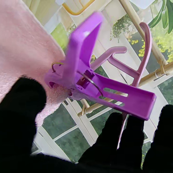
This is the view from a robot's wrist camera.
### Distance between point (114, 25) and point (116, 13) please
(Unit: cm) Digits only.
4

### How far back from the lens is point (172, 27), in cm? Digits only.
36

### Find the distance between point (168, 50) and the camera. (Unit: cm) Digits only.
37

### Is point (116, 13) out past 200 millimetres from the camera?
yes

